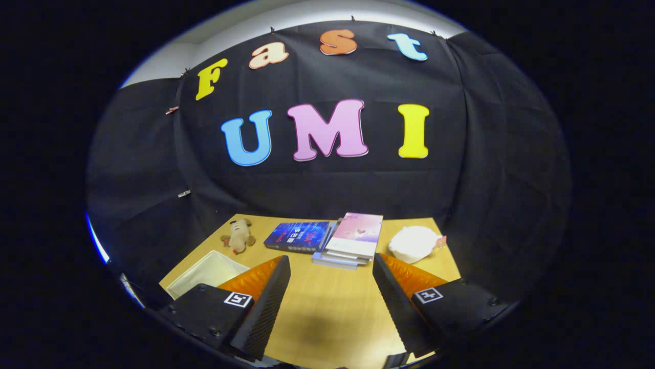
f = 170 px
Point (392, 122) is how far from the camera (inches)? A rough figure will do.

Roughly 27 in

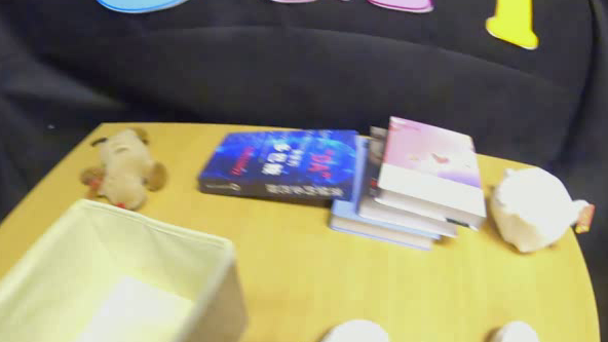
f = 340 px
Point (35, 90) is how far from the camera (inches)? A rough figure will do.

Roughly 30 in

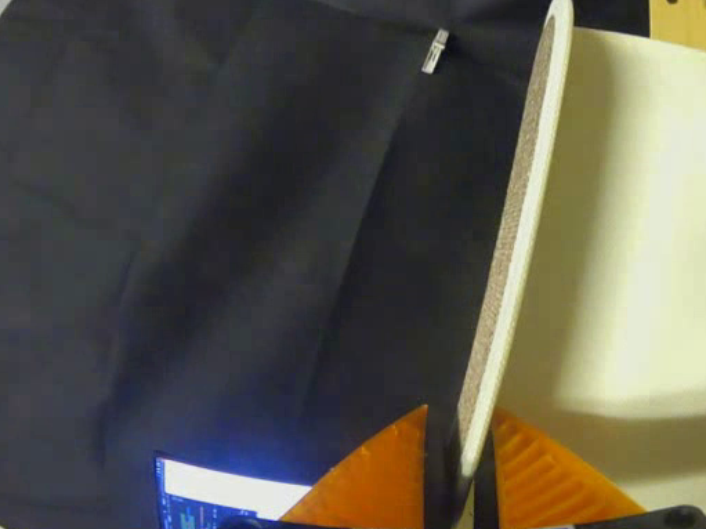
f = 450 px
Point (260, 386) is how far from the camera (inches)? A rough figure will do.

Roughly 32 in

